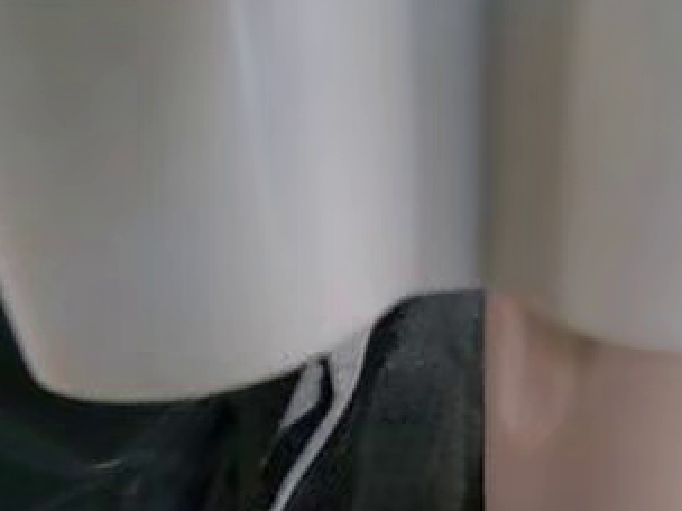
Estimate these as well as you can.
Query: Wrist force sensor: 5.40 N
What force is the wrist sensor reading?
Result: 5.40 N
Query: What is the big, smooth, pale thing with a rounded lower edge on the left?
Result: It's a smooth, glossy, pale grey or off-white shape, but it's too close and blurry to say exactly what it is.
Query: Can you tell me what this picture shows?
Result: It's a blurry close-up of smooth, pale grey shapes across the top, with a dark area crossed by a thin light strip below and a pinkish-beige surface at the lower right.
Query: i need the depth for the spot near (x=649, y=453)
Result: Estimated at 0.055 meters.
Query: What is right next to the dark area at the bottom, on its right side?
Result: A plain pinkish-beige surface is right next to it.
